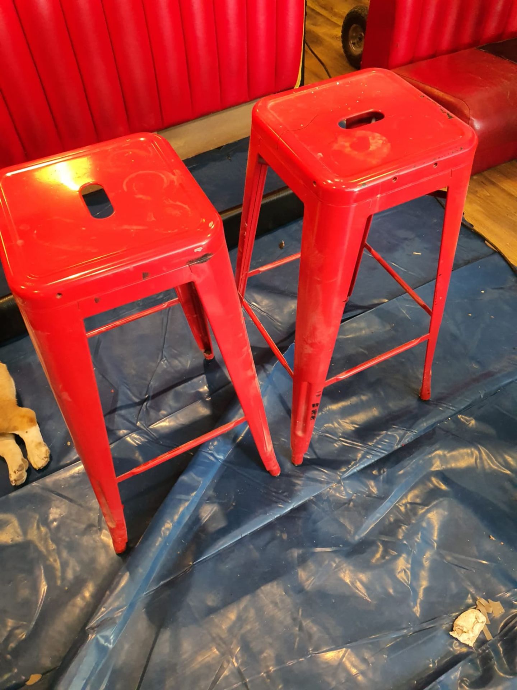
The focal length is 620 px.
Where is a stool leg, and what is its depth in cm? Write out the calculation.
Location: (320, 308)
Opposite edges: (295, 463), (336, 208)
Span in pixels = √((336 − 295)² + (463 − 208)²) = 258 px
True span ≈ 49.5 cm
Distance from the camera = focal length × true span ÷ span in pixels = 620 × 49.5 ÷ 258 = 119.0 cm
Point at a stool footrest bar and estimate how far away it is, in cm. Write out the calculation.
Location: (181, 450)
Opposite edges: (116, 480), (245, 418)
Span in pixels = √((245 − 116)² + (480 − 418)²) = 143 px
True span ≈ 30.7 cm
Distance from the camera = focal length × true span ÷ span in pixels = 620 × 30.7 ÷ 143 = 133.1 cm
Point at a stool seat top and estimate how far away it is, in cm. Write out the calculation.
Location: (361, 129)
Opposite edges: (255, 127), (474, 133)
Span in pixels = √((474 − 255)² + (133 − 127)²) = 219 px
True span ≈ 41.6 cm
Distance from the camera = focal length × true span ÷ span in pixels = 620 × 41.6 ÷ 219 = 117.8 cm
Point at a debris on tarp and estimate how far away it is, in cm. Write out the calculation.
Location: (475, 621)
Opposite edges: (456, 639), (498, 602)
Span in pixels = √((498 − 456)² + (639 − 602)²) = 56 px
True span ≈ 11.7 cm
Distance from the camera = focal length × true span ÷ span in pixels = 620 × 11.7 ÷ 56 = 129.5 cm
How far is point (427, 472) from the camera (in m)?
1.522
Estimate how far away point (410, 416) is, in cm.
162.1
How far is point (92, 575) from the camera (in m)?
1.391
